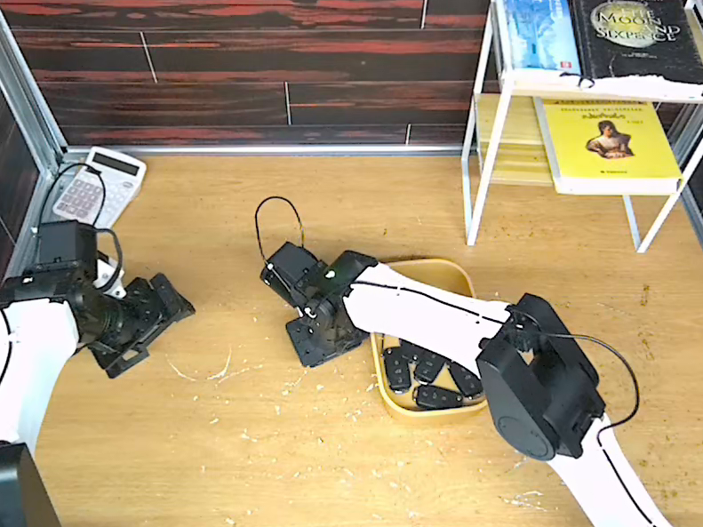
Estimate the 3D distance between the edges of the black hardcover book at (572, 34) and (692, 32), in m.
0.160
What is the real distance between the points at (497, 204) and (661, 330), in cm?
32.6
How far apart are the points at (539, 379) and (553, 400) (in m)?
0.022
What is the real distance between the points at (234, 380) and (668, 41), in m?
0.765
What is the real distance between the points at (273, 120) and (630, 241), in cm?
66.3
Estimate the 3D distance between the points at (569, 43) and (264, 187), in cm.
56.9
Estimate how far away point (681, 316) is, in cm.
101.7
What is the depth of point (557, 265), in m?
1.075
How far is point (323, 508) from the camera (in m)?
0.840
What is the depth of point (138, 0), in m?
1.002
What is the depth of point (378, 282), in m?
0.699
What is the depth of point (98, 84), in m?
1.151
